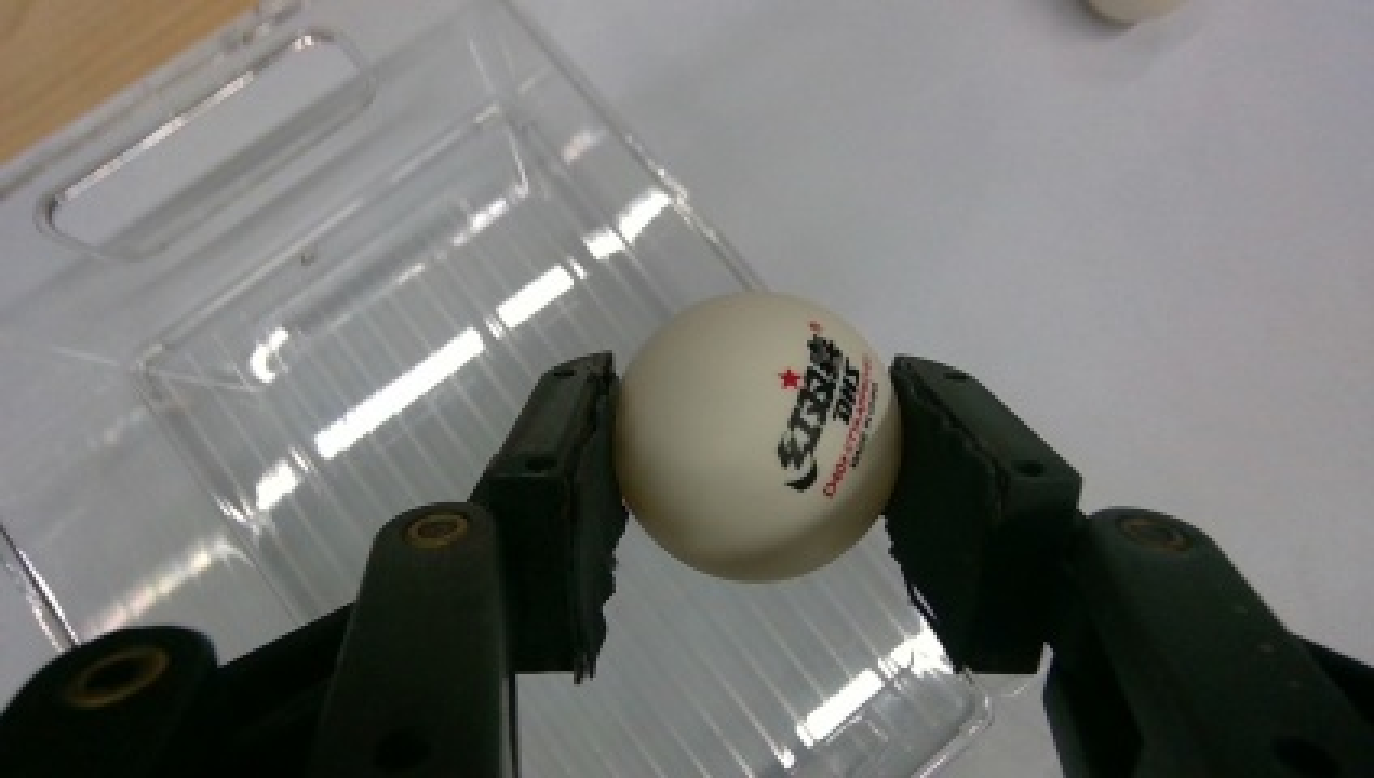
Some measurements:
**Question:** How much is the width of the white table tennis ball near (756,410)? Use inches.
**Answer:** roughly 1.5 inches

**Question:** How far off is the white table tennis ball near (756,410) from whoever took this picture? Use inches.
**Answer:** roughly 3.4 inches

